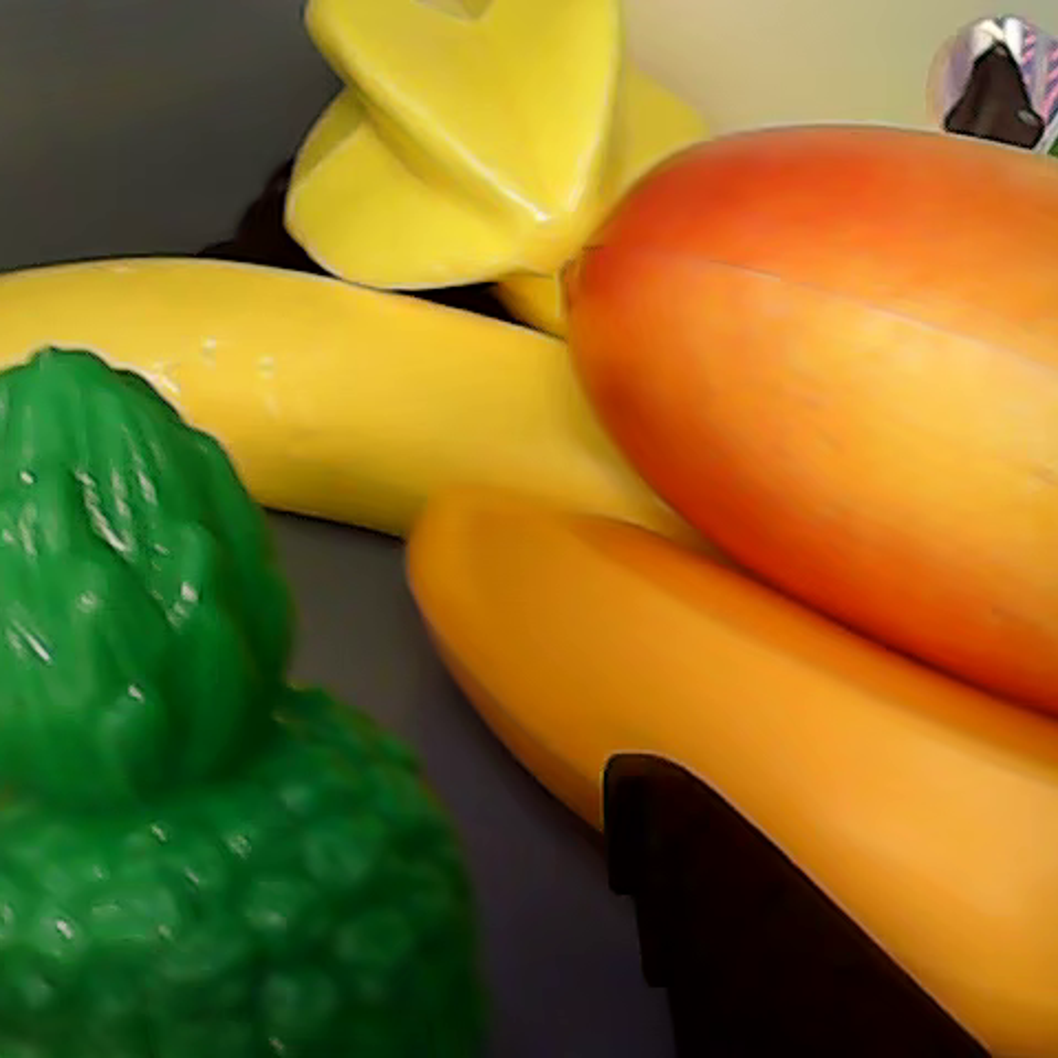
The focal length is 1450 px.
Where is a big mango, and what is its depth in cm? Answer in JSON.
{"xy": [867, 400], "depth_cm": 12.7}
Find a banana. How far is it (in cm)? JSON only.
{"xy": [250, 386], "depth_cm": 19.4}
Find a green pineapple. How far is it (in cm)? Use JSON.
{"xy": [164, 818], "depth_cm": 9.4}
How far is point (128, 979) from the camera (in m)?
0.092
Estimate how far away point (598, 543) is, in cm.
15.6
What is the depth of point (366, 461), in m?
0.191
